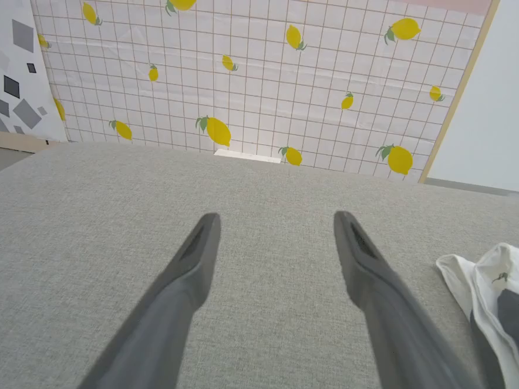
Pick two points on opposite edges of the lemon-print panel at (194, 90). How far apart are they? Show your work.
Real size ≈ 122.3 cm
Opposite edges: (51, 90), (459, 90)
Apparent size = 459 - 51 = 408 px
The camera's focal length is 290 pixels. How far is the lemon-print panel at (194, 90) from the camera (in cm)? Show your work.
Distance = focal length * real size / apparent size = 290 * 122.3 / 408 = 86.9 cm
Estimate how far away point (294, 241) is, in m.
0.280
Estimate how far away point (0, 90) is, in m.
0.944
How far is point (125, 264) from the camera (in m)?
0.243
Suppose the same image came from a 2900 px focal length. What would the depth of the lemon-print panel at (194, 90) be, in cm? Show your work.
Distance = focal length * real size / apparent size = 2900 * 122.3 / 408 = 869.3 cm
